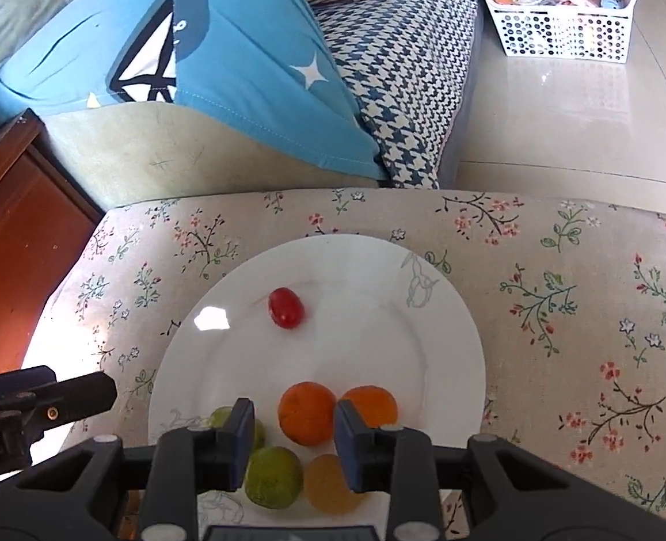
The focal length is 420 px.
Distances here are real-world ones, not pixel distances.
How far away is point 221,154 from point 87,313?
187 millimetres

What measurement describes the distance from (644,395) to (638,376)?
1.0 centimetres

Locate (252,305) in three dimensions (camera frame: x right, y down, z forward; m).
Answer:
(-0.051, 0.022, 0.267)

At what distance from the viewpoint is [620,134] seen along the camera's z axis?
68.3 centimetres

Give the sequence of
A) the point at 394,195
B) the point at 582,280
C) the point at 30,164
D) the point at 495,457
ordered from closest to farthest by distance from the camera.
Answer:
the point at 495,457
the point at 582,280
the point at 394,195
the point at 30,164

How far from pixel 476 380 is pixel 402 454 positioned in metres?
0.118

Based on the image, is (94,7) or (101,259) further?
(101,259)

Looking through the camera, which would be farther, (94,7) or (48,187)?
(48,187)

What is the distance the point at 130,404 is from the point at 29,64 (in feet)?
0.991

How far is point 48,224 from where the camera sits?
37.4 centimetres

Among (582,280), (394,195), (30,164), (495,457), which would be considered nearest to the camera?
(495,457)

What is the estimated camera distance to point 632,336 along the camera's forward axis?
0.182 metres

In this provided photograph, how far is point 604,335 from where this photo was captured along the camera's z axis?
18.9cm

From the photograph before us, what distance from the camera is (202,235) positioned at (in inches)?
13.14

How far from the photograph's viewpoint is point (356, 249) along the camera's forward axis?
25.7 cm

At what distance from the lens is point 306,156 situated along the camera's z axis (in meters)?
0.292

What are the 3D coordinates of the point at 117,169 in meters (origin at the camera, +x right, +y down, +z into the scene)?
(-0.205, -0.102, 0.370)

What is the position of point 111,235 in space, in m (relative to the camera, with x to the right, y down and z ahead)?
(-0.221, -0.040, 0.392)

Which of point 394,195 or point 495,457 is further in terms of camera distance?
point 394,195

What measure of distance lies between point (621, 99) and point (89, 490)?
3.399ft

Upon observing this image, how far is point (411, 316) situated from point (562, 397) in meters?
0.090

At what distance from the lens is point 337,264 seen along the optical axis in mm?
260

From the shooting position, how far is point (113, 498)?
66 mm
